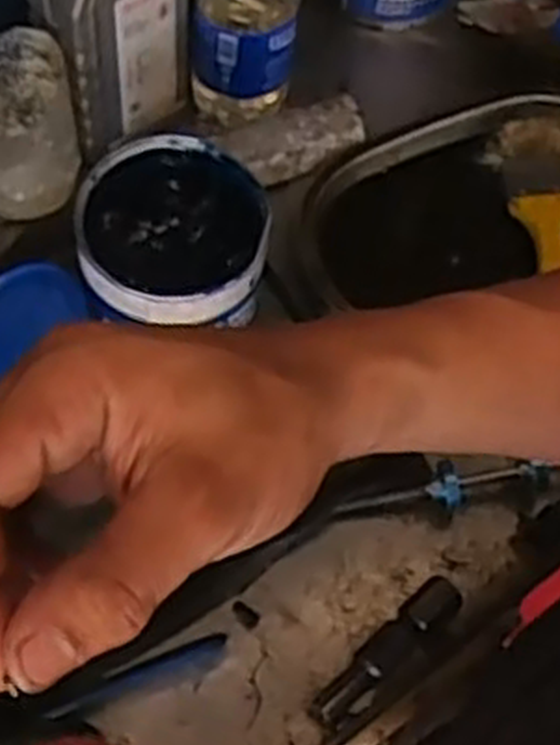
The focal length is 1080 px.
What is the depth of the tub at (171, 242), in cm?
59.0
